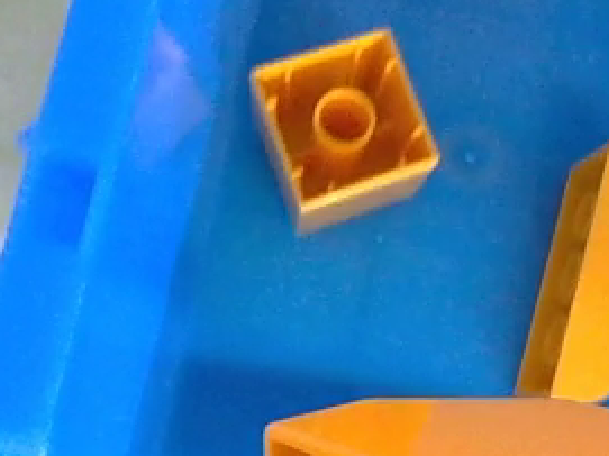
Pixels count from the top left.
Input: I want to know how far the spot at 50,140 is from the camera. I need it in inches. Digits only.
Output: 4.7
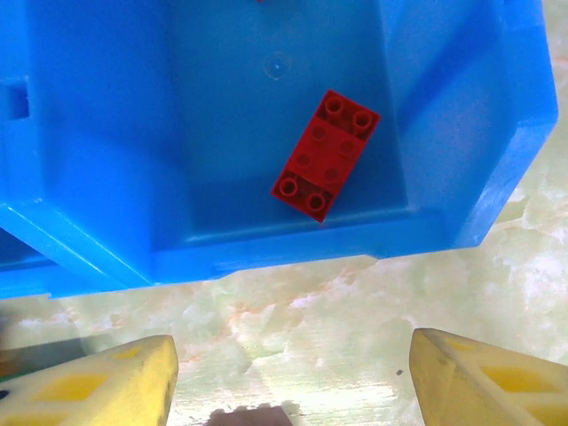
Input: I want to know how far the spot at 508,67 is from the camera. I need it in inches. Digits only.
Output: 3.4
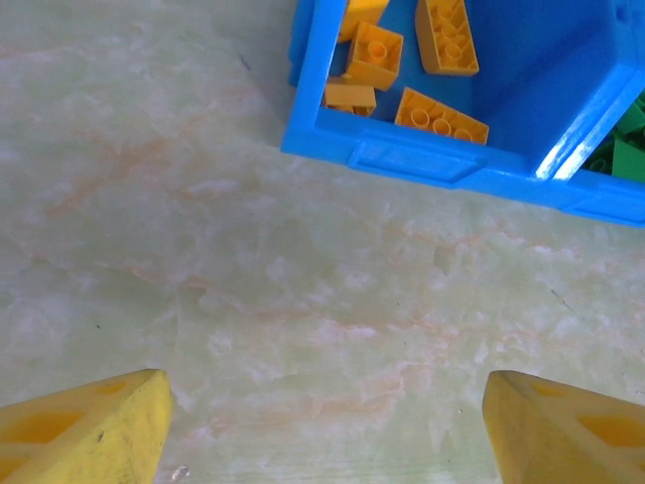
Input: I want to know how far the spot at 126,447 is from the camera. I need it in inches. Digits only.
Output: 3.0
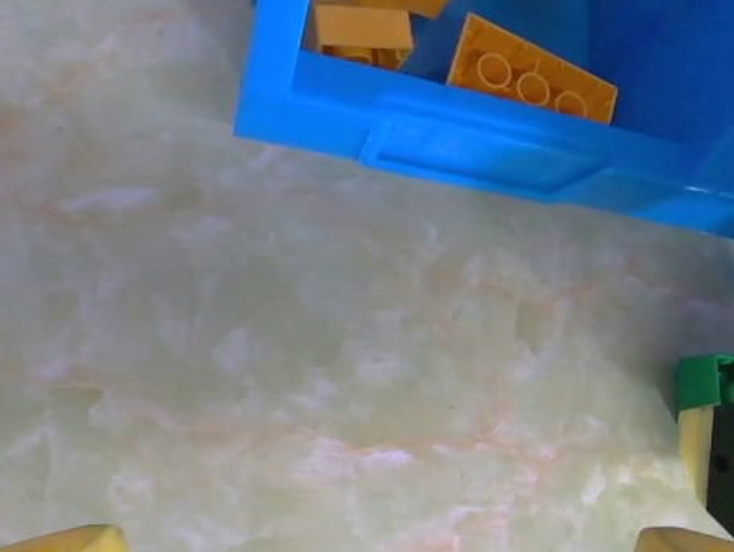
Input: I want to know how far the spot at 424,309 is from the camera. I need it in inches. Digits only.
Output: 9.0
